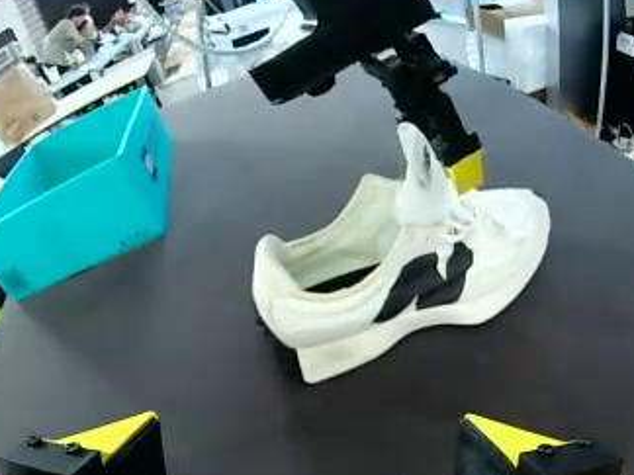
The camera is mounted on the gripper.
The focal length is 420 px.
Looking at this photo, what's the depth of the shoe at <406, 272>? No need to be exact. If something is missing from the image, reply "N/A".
Approximately 30cm.

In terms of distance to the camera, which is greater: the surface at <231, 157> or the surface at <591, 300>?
The surface at <231, 157>.

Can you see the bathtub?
No.

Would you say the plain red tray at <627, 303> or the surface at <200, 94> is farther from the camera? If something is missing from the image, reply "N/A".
N/A

